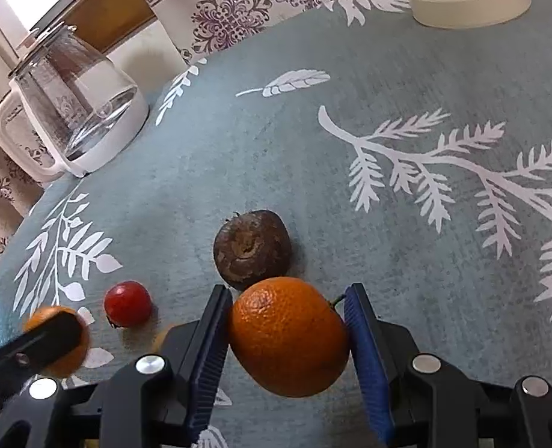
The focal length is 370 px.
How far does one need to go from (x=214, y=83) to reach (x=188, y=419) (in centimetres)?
41.1

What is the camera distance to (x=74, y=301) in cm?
27.0

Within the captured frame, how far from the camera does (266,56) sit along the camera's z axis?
0.399 meters

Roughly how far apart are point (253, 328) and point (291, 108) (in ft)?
0.720

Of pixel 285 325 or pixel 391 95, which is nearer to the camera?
pixel 285 325

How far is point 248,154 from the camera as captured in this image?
27.2 centimetres

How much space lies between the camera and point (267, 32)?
462 mm

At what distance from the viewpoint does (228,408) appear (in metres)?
0.149

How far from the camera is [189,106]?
41.2cm

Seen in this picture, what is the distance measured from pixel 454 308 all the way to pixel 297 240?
0.299ft

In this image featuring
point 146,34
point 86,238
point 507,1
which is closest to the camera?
point 507,1

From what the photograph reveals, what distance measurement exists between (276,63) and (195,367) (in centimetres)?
35.6

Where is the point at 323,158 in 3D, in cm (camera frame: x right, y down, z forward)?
(3.0, -4.1, 22.7)

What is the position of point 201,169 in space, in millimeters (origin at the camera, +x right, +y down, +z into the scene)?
(-60, -44, 294)

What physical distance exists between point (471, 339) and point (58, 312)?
0.178m

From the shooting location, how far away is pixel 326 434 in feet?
0.403

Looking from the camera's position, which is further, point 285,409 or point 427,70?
point 427,70

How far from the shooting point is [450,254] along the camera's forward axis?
144mm

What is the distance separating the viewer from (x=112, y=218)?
32.2 cm

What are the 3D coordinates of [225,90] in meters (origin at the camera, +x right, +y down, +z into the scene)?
(-0.056, -0.146, 0.385)

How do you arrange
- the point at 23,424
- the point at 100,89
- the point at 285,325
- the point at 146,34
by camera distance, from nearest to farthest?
the point at 23,424, the point at 285,325, the point at 100,89, the point at 146,34

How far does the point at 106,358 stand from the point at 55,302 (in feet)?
0.396
